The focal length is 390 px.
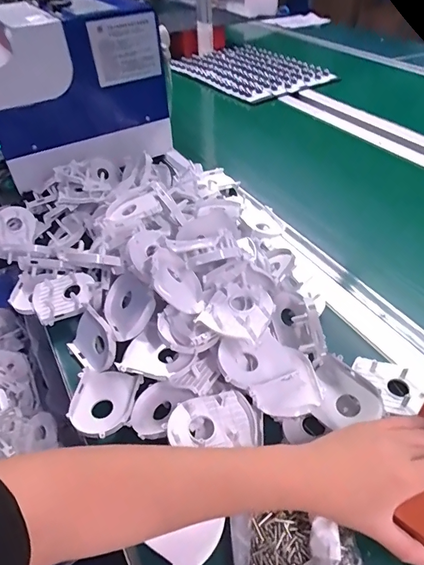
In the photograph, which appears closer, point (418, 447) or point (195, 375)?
point (418, 447)

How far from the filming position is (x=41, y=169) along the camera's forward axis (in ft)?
2.445

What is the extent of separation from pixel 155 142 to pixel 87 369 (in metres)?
0.482

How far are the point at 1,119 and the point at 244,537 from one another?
0.732 metres

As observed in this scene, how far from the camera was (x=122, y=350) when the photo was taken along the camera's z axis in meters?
0.446

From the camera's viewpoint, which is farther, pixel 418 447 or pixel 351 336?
pixel 351 336

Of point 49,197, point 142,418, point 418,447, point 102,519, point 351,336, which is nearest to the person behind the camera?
point 102,519

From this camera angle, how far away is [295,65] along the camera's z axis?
1176mm

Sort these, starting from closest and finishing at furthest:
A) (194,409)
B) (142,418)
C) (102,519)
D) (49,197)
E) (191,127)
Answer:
(102,519)
(194,409)
(142,418)
(49,197)
(191,127)

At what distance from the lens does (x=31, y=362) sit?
751 mm

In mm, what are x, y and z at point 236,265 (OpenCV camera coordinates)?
(26, -18, 421)

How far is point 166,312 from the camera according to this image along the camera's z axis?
1.405ft

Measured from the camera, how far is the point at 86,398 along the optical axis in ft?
1.421

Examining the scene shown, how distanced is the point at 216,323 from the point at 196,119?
3.382ft

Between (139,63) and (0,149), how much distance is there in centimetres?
39.9

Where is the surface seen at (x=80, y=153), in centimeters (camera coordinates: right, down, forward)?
(-24.3, -23.9, 72.6)

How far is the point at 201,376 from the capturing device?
16.24 inches

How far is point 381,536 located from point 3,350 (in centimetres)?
67.6

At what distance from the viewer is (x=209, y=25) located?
4.030ft

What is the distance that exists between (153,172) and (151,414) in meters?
0.389

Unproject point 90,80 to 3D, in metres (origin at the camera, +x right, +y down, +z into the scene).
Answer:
(-0.205, -0.342, 0.667)

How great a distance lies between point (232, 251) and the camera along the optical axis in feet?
1.360
